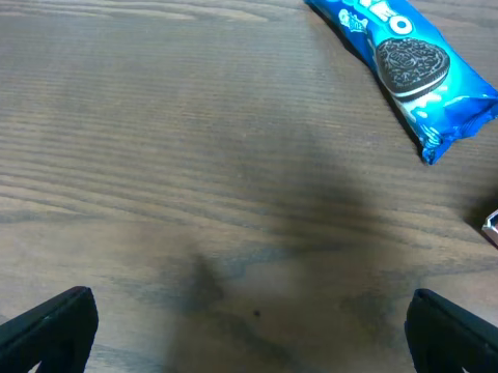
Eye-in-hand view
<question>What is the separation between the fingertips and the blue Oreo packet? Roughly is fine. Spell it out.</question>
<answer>Sixteen centimetres.</answer>
